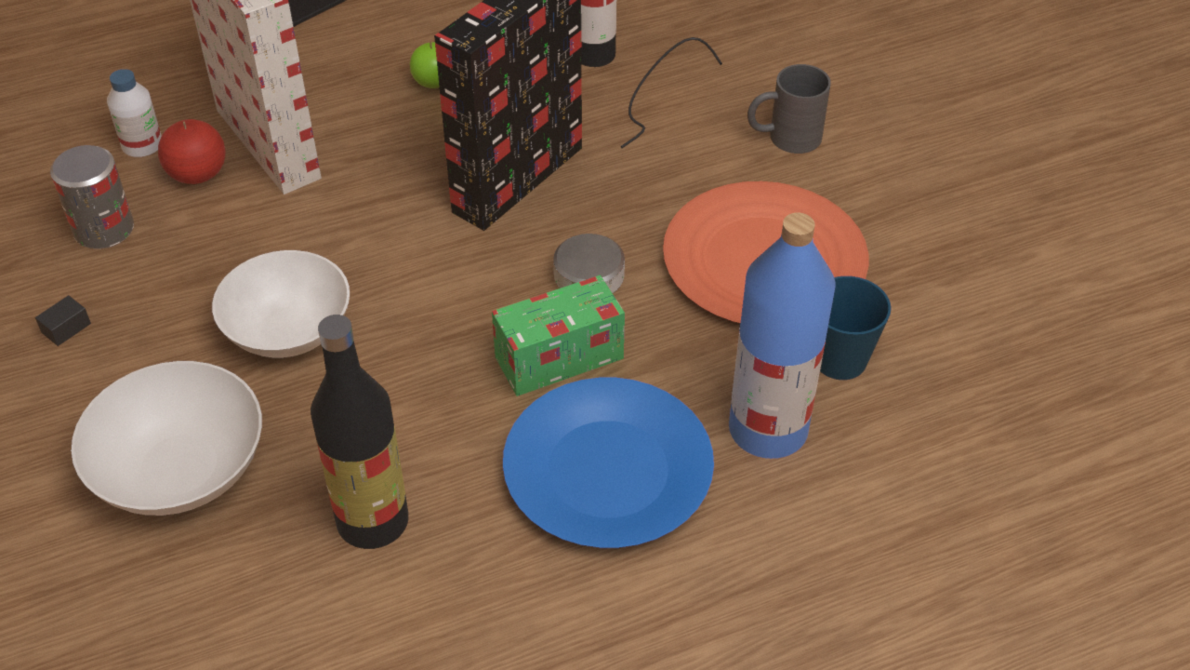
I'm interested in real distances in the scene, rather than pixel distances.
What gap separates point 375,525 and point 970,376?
69.1 centimetres

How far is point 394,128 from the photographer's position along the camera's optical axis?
6.345ft

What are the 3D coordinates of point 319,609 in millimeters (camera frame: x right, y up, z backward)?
(-275, -273, -1449)

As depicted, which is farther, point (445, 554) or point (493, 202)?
point (493, 202)

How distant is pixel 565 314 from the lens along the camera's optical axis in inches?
63.17

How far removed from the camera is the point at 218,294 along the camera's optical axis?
5.465ft

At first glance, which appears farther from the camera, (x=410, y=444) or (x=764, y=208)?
(x=764, y=208)

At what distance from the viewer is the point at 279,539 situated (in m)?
1.50

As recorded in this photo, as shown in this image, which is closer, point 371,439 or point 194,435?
point 371,439

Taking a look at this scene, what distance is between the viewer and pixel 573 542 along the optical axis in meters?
1.48

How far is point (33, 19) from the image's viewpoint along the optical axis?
2092 mm

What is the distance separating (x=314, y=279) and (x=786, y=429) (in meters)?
0.59

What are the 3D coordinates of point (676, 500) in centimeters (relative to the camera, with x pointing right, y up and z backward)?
(8.5, -17.3, -152.3)

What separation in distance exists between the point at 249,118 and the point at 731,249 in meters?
0.63

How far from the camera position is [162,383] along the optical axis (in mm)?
1590

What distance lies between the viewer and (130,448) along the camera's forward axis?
1.57 m

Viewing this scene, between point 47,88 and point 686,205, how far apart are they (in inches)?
35.38
